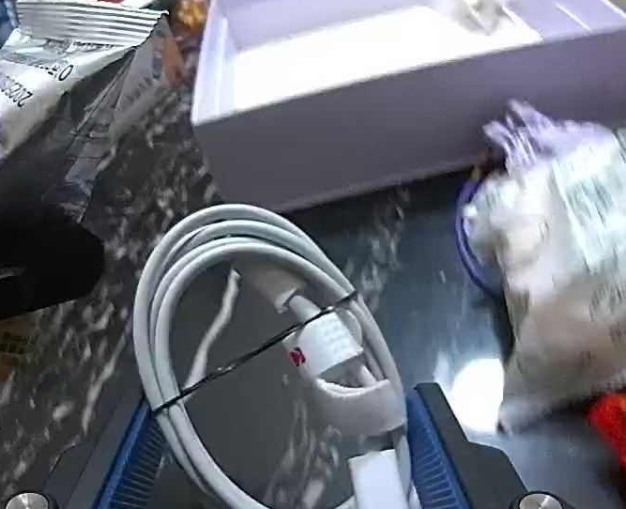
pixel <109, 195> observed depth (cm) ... 34
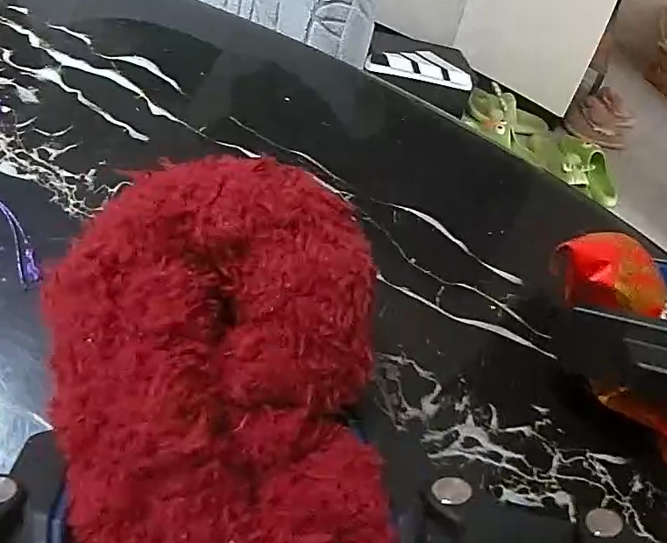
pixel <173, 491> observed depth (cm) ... 7
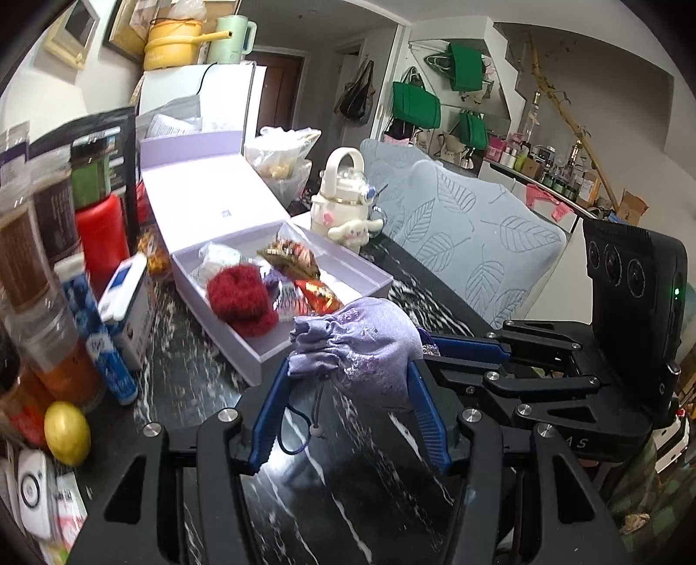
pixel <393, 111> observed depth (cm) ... 163
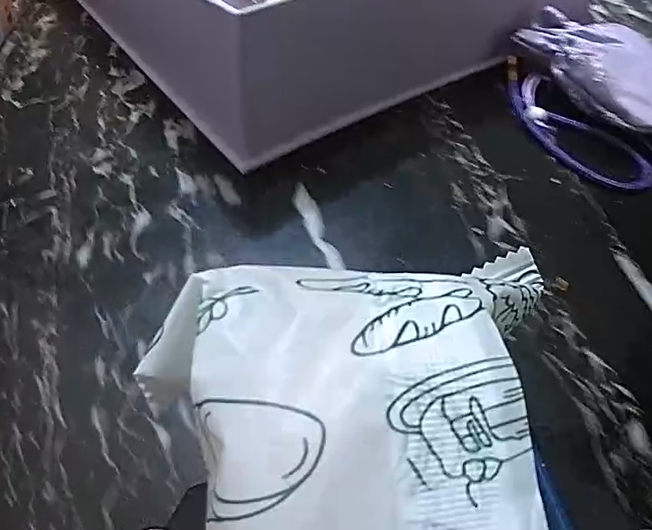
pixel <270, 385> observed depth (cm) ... 7
